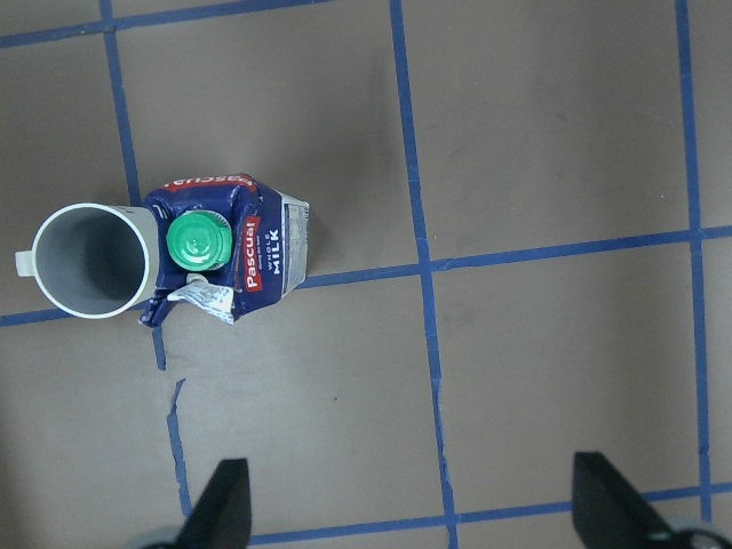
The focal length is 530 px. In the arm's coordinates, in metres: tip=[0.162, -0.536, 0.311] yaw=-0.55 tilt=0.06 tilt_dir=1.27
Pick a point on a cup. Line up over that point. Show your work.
Cup: pixel (90, 262)
Going straight down, the gripper lands at: (388, 318)
Gap right in the image ≈ -0.250 m
Gap up in the image ≈ 0.056 m
Image right, in the arm's axes = (cos(yaw), sin(yaw)) = (cos(-0.55), sin(-0.55)) = (0.853, -0.523)
Image up, in the arm's axes = (-sin(yaw), cos(yaw)) = (0.523, 0.853)
Move = gap right * image right + gap up * image up = -0.250 * (0.853, -0.523) + 0.056 * (0.523, 0.853) = (-0.184, 0.179) m
New position = tip + move = (0.162, -0.536) + (-0.184, 0.179) = (-0.022, -0.357) m
Distance to move = sqrt((-0.184)^2 + 0.179^2) = 0.257 m
Lined up to begin with (within 0.02 m)? 0.257 >= 0.02, so no
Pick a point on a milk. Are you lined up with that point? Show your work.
Milk: pixel (229, 245)
Going straight down, the gripper lands at: (388, 318)
Gap right in the image ≈ -0.101 m
Gap up in the image ≈ 0.068 m
Image right, in the arm's axes = (cos(yaw), sin(yaw)) = (cos(-0.55), sin(-0.55)) = (0.853, -0.523)
Image up, in the arm's axes = (-sin(yaw), cos(yaw)) = (0.523, 0.853)
Move = gap right * image right + gap up * image up = -0.101 * (0.853, -0.523) + 0.068 * (0.523, 0.853) = (-0.051, 0.111) m
New position = tip + move = (0.162, -0.536) + (-0.051, 0.111) = (0.111, -0.425) m
Distance to move = sqrt((-0.051)^2 + 0.111^2) = 0.122 m
Lined up (within 0.02 m)? 0.122 >= 0.02, so no
